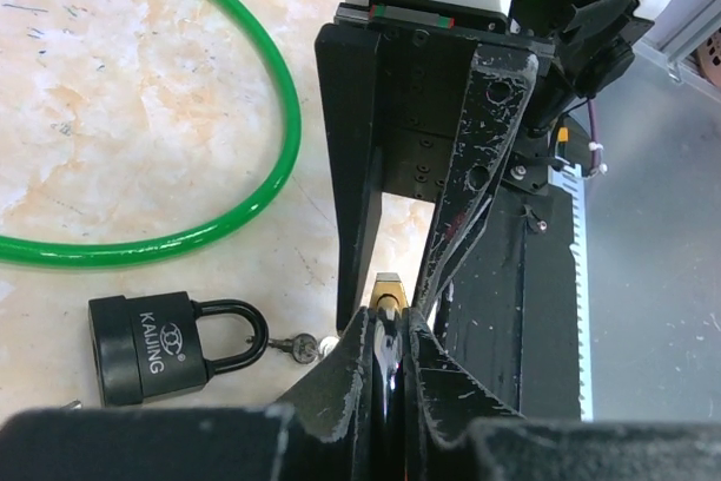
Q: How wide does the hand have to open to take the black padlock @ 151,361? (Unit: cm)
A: 5.1 cm or so.
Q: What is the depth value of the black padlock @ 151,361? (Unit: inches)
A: 9.7 in.
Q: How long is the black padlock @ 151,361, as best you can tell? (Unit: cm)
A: My estimate is 8.7 cm.
